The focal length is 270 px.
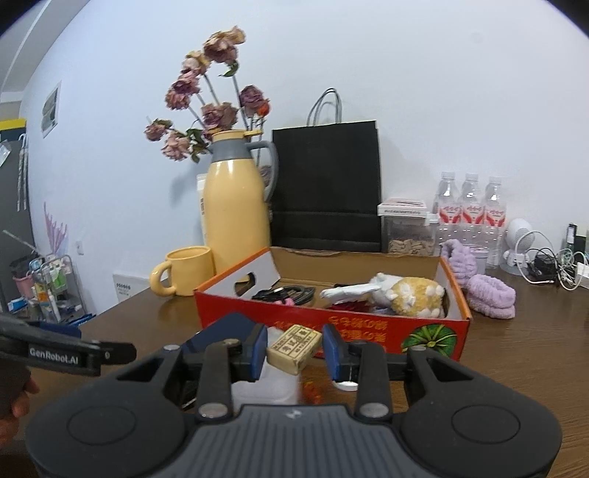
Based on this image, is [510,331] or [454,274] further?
[454,274]

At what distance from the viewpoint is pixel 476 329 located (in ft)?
1.07

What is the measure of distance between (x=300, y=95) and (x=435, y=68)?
369 millimetres

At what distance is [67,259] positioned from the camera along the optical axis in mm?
1326

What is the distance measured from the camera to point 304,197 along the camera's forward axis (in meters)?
0.61

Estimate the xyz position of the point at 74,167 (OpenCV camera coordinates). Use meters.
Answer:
(-1.258, -0.559, 1.102)

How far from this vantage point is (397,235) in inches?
21.60

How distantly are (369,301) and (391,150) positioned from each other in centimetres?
42.6

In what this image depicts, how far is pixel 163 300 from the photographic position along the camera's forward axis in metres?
0.49

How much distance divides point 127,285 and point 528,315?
4.720ft

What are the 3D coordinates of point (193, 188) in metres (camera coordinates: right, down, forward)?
(-0.340, -0.257, 0.844)

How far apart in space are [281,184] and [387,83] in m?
0.38

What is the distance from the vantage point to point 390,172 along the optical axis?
625 millimetres

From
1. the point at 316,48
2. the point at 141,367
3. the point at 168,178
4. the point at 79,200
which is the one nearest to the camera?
the point at 141,367

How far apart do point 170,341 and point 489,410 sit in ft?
1.26

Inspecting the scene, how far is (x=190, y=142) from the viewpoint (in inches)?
22.99

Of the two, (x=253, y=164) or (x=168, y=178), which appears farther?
(x=168, y=178)

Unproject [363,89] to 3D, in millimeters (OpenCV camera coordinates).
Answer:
(173, -446, 575)

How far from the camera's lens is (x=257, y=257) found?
0.49 metres

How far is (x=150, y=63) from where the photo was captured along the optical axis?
2.469 ft

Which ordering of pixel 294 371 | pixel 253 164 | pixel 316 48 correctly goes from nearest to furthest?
pixel 294 371 < pixel 253 164 < pixel 316 48

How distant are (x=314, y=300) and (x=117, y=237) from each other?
107.4cm

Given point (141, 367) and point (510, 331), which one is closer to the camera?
point (141, 367)
